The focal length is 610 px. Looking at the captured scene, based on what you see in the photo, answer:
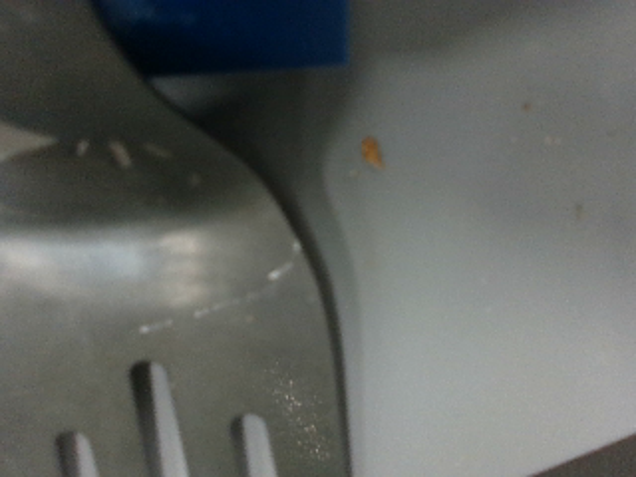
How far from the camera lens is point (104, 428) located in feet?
0.235

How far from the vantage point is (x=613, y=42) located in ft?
0.218

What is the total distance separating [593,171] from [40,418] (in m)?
0.069

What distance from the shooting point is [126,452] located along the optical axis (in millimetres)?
73

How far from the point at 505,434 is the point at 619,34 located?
48 mm

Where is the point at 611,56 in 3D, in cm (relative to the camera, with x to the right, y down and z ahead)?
(3.1, -2.0, 6.7)

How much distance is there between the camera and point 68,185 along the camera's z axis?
62mm

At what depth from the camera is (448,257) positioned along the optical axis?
0.232ft

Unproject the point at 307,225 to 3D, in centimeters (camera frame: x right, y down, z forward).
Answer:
(-0.2, -0.1, 7.0)

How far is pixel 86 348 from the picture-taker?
6.9 centimetres

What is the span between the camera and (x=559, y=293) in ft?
0.236

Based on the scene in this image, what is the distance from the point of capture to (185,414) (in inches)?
2.81

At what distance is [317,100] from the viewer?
6.7cm

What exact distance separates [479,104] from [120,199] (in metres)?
0.040

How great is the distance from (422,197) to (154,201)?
1.16 inches

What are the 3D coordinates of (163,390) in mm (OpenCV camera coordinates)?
(-19, 18, 72)

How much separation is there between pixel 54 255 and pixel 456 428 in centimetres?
5.1
